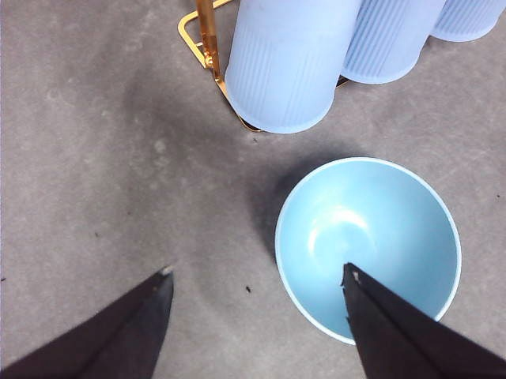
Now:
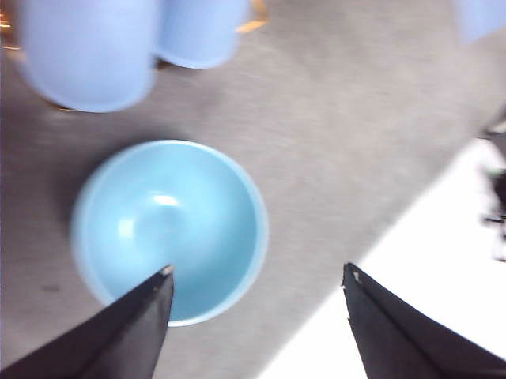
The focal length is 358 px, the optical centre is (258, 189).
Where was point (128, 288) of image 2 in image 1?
[315, 299]
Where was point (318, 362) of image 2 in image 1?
out of view
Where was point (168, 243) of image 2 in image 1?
[348, 258]
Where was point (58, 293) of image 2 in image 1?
[253, 294]
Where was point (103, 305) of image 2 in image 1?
[289, 310]
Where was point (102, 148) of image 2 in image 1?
[288, 164]
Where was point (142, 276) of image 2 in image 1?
[325, 288]
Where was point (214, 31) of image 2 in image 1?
[409, 43]
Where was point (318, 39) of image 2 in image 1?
out of view
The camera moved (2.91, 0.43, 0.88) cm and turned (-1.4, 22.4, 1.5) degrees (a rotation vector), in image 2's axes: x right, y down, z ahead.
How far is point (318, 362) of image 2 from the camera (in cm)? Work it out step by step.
Match in image 1: out of view, so can't triangulate
Depth ~ 31.8 cm
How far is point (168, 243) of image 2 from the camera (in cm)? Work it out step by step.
Match in image 1: (348, 258)
Lens distortion: small
Without the rotation = (348, 258) rotated by (1.4, -22.4, -1.5) degrees = (207, 247)
Shift in x = 207 - 168 = 39 px
Pixels from centre = 207 - 258 = -51 px
Depth = (focal length * move right - pixels from centre * move ahead) / shift = (358 * 2.91 - (-51) * 0.88) / 39 = (1041.78 - (-44.88)) / 39 = 1086.66 / 39 = 27.9 cm
